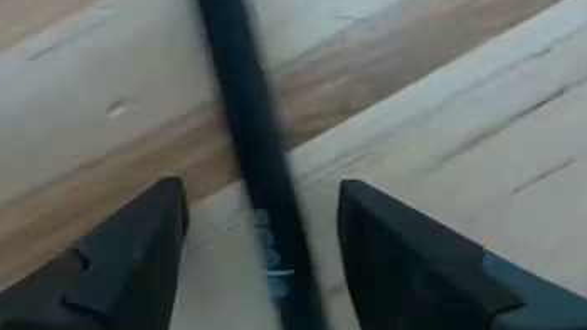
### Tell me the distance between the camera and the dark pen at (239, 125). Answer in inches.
4.2 inches

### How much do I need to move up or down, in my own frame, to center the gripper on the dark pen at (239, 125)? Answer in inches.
Up 0.7 inches

